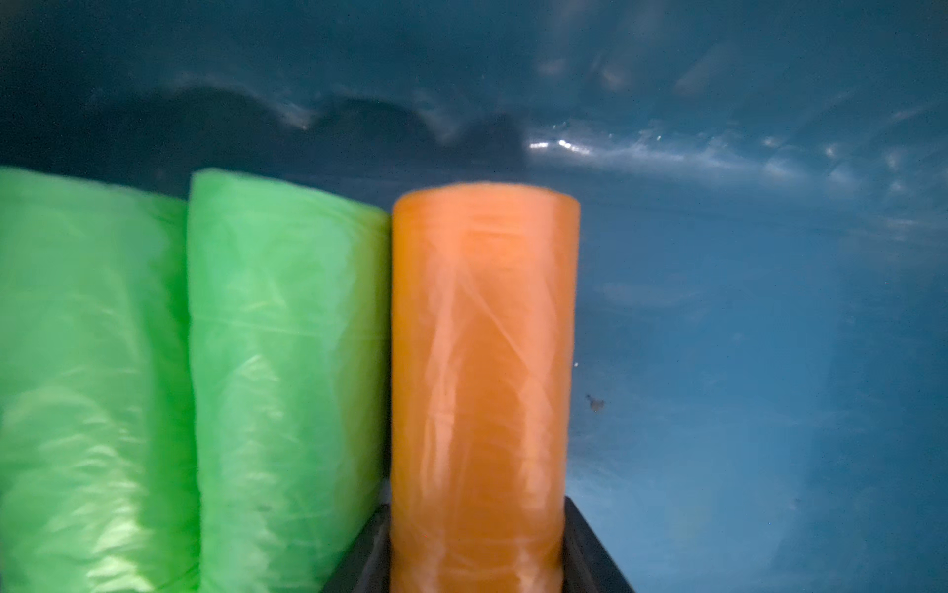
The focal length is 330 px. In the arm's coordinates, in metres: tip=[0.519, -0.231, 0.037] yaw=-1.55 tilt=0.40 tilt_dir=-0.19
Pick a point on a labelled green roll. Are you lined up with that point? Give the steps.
Labelled green roll: pixel (97, 402)
Going straight down, the gripper lands at: (464, 477)
Offset right in the picture ≈ -0.075 m
Offset up in the picture ≈ 0.038 m
Picture right, in the arm's axes = (cos(yaw), sin(yaw)) = (cos(-1.55), sin(-1.55)) = (0.021, -1.000)
Picture up, in the arm's axes = (-sin(yaw), cos(yaw)) = (1.000, 0.021)
Move = offset right × picture right + offset up × picture up = -0.075 × (0.021, -1.000) + 0.038 × (1.000, 0.021) = (0.036, 0.076) m
Target = tip + move = (0.519, -0.231) + (0.036, 0.076) = (0.555, -0.155) m
Length of the move = √(0.036² + 0.076²) = 0.084 m
Lined up (within 0.02 m)? 0.084 ≥ 0.02, so no
